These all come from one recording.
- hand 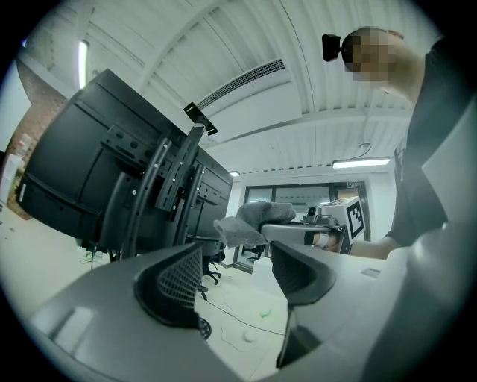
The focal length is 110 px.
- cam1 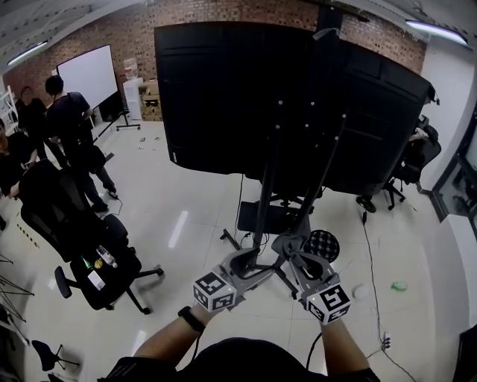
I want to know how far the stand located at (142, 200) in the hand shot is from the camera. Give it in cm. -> The stand located at (142, 200) in the hand shot lies at roughly 32 centimetres from the camera.
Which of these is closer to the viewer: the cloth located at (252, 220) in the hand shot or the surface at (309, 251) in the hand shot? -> Between the surface at (309, 251) in the hand shot and the cloth located at (252, 220) in the hand shot, the nearer to the camera turns out to be the surface at (309, 251) in the hand shot.
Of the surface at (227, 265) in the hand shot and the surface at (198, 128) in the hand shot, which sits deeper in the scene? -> Checking the surface at (227, 265) in the hand shot against the surface at (198, 128) in the hand shot, the farther from the camera turns out to be the surface at (227, 265) in the hand shot.
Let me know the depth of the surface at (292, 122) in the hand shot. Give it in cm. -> Along the camera's viewing axis, the surface at (292, 122) in the hand shot is 149 centimetres out.
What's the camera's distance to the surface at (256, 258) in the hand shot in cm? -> The surface at (256, 258) in the hand shot lies at roughly 384 centimetres from the camera.
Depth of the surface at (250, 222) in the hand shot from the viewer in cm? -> The camera is separated from the surface at (250, 222) in the hand shot by 15 centimetres.
